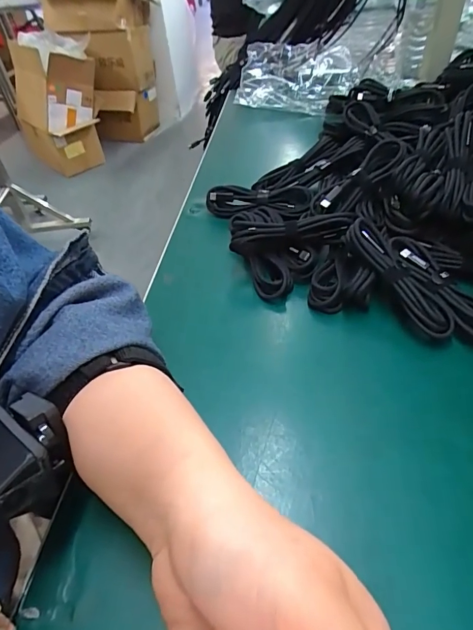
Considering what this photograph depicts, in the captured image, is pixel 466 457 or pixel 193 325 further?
pixel 193 325

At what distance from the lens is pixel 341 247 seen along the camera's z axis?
0.381 meters

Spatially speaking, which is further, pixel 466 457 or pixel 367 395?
pixel 367 395

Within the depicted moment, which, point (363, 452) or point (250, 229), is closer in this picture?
point (363, 452)

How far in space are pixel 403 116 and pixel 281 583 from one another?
1.665 ft

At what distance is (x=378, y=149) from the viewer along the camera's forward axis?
40.5 cm

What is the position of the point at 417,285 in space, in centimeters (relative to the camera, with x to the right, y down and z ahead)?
(14.3, -2.3, 31.9)

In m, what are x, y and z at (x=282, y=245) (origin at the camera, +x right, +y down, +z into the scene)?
(0.042, -0.063, 0.370)

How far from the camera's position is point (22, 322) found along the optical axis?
23.5 cm

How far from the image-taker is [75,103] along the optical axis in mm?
2073

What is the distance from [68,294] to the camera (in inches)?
9.77

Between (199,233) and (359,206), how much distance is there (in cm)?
16.8

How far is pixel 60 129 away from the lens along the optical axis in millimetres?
2006

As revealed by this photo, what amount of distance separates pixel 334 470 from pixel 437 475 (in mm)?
61

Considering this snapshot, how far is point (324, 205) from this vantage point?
376 millimetres

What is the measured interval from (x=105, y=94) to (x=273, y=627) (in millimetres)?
2694

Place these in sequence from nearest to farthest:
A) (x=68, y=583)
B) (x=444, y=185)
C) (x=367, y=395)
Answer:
1. (x=68, y=583)
2. (x=367, y=395)
3. (x=444, y=185)

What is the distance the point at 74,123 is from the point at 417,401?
2.273 meters

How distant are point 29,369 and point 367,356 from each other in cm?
23.3

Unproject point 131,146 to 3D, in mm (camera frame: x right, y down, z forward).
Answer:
(-659, -1058, 2545)

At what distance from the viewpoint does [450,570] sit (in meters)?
0.212

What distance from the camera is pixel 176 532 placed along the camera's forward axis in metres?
0.146

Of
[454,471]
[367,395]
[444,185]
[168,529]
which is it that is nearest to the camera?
[168,529]
